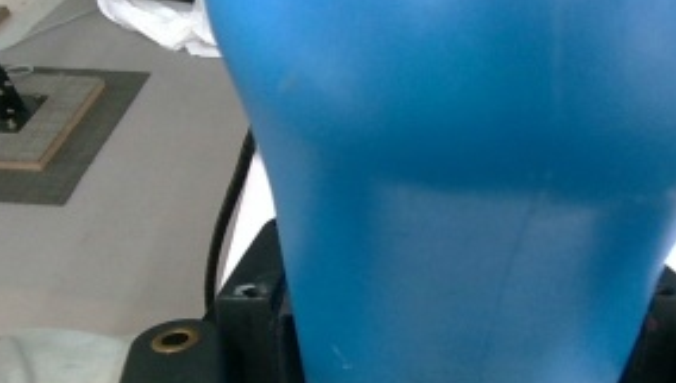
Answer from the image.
How much distance separates the camera from point (196, 79)? In metres, please. Roughly is fine. Format: JSON
Answer: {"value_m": 1.7}
How much distance separates the camera from point (136, 13)? In metres, please. Roughly is fine. Format: JSON
Answer: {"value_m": 1.9}
How much distance separates the camera from point (74, 198)? In metres, please. Roughly is fine. Format: JSON
Answer: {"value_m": 1.3}
